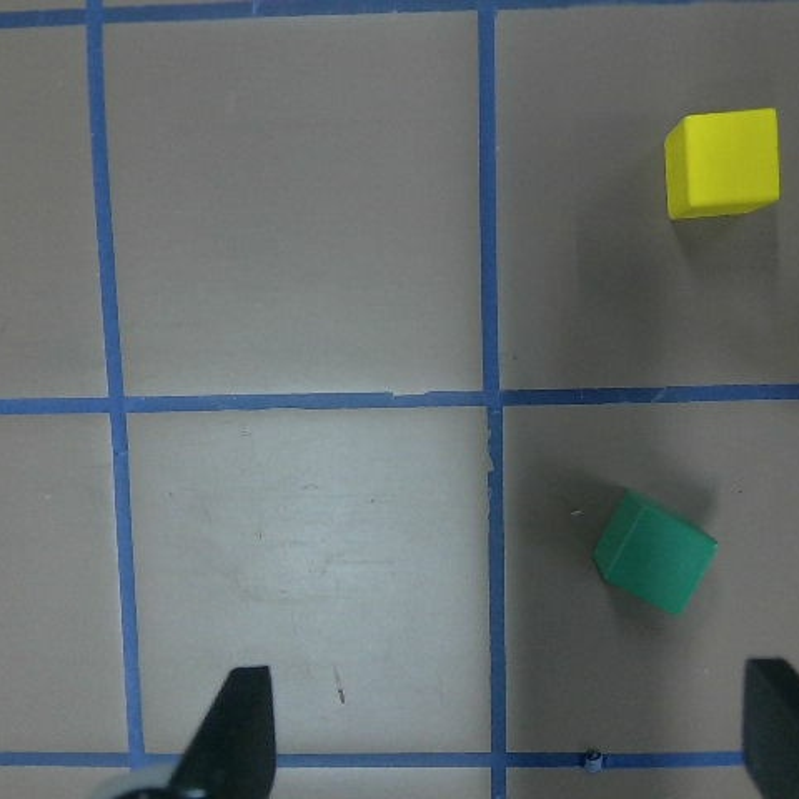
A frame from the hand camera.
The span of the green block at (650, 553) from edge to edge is 0.060 m.
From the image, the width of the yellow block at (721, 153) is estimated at 0.059 m.
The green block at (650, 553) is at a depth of 0.434 m.
